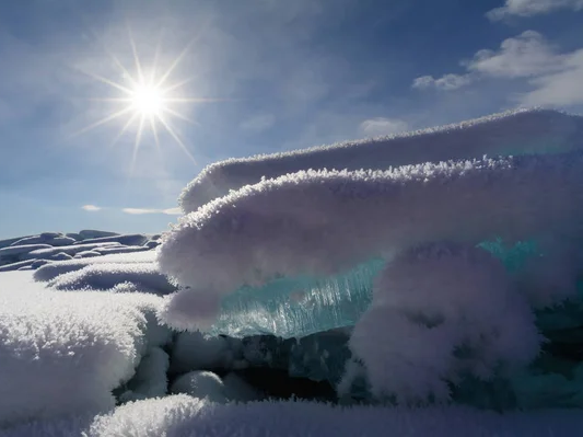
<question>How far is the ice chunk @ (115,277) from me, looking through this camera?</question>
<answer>233.8 centimetres, roughly.</answer>
